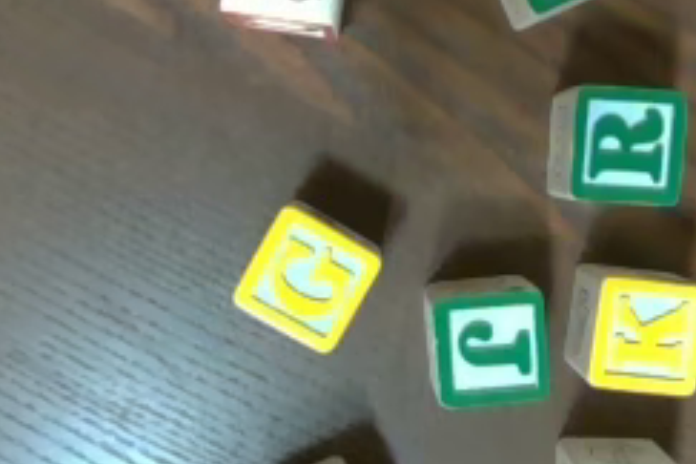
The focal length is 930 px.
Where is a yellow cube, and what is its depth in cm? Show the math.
Location: (310, 270)
Edge pixels: (279, 331), (338, 226)
Apparent size = √((338 − 279)² + (331 − 226)²) = 120 px
Physical size ≈ 3.2 cm
Depth = focal length × physical size ÷ apparent size = 930 × 3.2 ÷ 120 = 24.8 cm
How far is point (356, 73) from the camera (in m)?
0.270
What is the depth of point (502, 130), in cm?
27.3
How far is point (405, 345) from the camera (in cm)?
27.8
